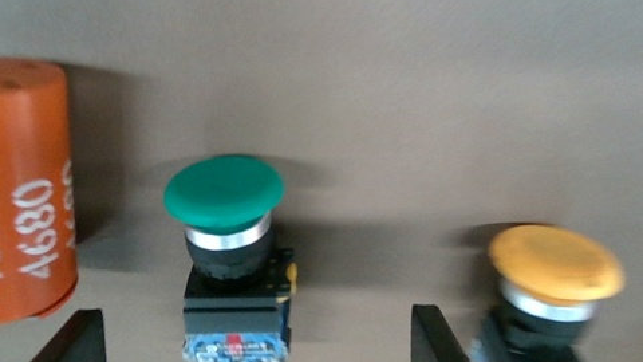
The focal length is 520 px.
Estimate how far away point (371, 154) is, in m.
0.18
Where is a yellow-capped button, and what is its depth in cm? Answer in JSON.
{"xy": [552, 263], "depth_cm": 16.9}
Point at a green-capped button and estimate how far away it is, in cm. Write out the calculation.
Location: (219, 193)
Edge pixels: (177, 217), (272, 169)
Size in the image = √((272 - 177)² + (217 - 169)²) = 106 px
Actual size ≈ 3.6 cm
Distance = focal length × actual size / size in the image = 520 × 3.6 / 106 = 17.7 cm
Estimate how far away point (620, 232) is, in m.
0.19
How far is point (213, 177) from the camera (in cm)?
17.2
